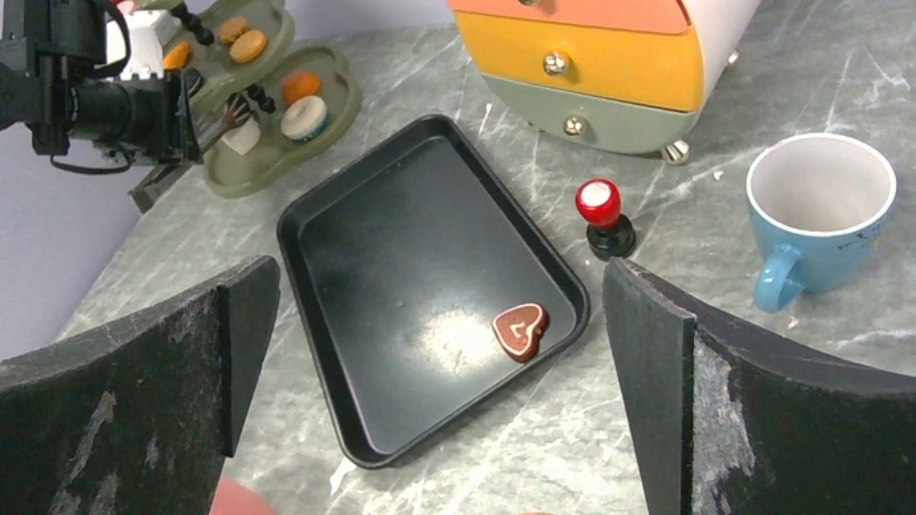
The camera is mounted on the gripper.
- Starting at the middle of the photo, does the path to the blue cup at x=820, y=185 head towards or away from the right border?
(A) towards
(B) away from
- (A)
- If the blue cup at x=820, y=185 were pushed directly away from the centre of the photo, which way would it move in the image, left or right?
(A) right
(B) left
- (A)
